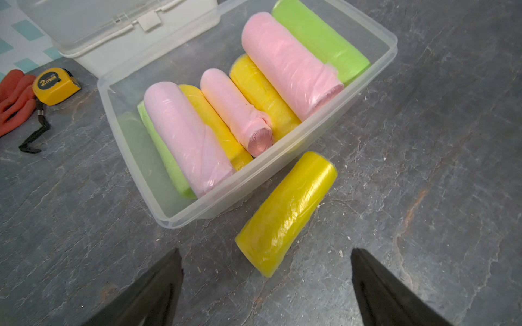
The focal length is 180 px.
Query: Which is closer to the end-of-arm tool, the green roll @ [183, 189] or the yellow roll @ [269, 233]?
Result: the yellow roll
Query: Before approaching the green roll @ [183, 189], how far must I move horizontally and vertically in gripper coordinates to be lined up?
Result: left: 8.9 centimetres / down: 3.3 centimetres
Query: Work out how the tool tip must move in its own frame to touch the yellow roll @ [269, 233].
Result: right: 0.6 centimetres / down: 5.5 centimetres / forward: 6.6 centimetres
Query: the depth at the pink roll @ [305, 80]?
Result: approximately 18.8 centimetres
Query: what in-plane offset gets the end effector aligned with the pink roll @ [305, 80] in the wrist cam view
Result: right: 4.3 centimetres / up: 7.0 centimetres
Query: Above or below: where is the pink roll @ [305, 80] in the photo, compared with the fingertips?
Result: above
